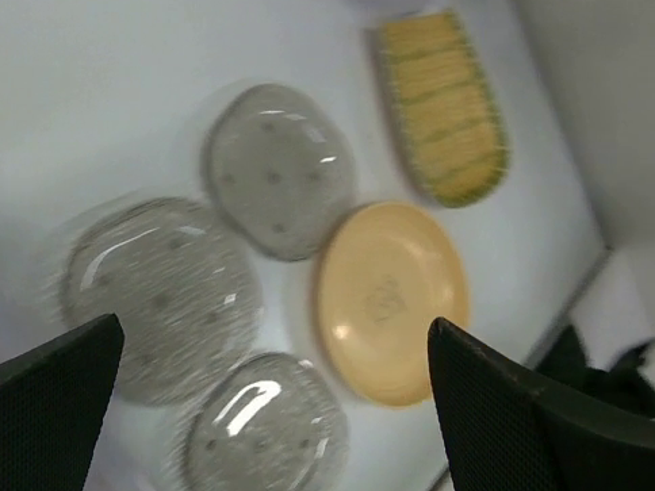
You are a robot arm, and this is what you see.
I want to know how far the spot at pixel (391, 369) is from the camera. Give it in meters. About 0.524 meters.
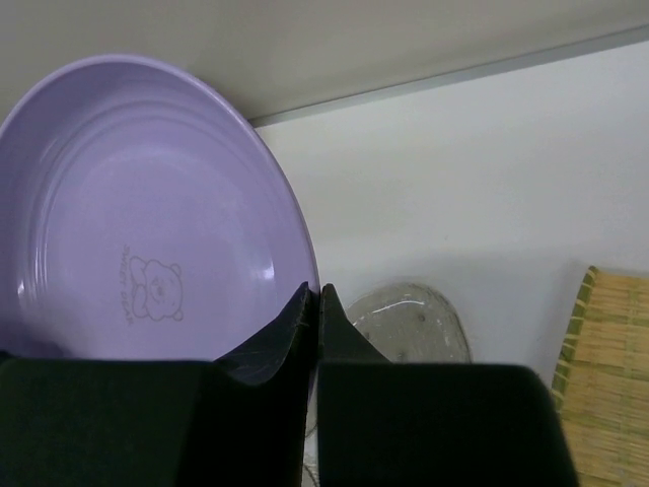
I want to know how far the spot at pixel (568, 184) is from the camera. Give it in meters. About 0.410 meters.
